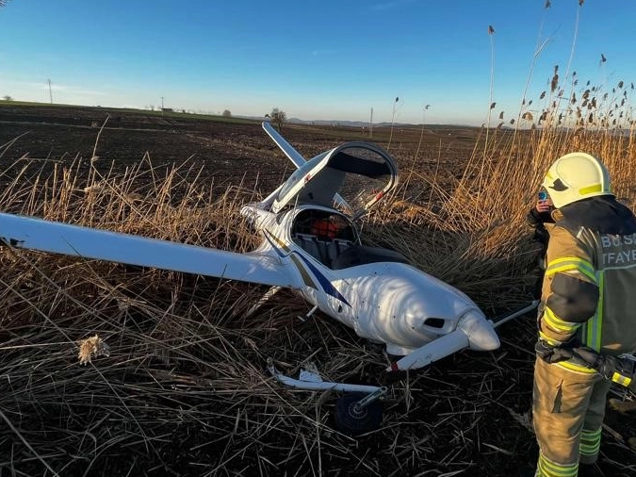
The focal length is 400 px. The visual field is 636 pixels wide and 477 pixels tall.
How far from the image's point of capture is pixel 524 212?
5074mm

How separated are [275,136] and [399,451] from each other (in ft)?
18.9

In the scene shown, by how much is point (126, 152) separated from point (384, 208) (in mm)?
15461

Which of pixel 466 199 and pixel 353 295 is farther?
pixel 466 199

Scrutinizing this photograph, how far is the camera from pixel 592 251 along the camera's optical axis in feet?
6.22

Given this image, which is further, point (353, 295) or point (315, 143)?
point (315, 143)

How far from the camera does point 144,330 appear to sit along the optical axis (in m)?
3.66

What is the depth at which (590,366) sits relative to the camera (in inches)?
73.5

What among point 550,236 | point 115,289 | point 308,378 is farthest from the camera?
point 115,289

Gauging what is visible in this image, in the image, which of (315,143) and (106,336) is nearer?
(106,336)

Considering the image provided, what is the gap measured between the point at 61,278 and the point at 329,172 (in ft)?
9.63

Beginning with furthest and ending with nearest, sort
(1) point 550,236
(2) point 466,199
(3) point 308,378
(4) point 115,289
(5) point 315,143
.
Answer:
1. (5) point 315,143
2. (2) point 466,199
3. (4) point 115,289
4. (3) point 308,378
5. (1) point 550,236

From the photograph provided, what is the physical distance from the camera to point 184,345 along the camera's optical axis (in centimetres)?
325

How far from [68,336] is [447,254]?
3957 millimetres

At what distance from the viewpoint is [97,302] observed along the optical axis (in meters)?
3.68

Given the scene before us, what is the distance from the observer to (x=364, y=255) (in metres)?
3.56

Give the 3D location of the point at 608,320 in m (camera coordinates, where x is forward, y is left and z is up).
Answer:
(1.97, -1.48, -0.42)

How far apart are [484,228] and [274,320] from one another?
2.98m

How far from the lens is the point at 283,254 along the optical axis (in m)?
4.21

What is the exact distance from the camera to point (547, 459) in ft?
6.95

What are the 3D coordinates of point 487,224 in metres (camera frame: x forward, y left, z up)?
(5.20, -2.25, 0.18)

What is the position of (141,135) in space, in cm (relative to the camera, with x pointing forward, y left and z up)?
(2670, 1136, 669)

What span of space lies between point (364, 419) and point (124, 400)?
5.43 ft
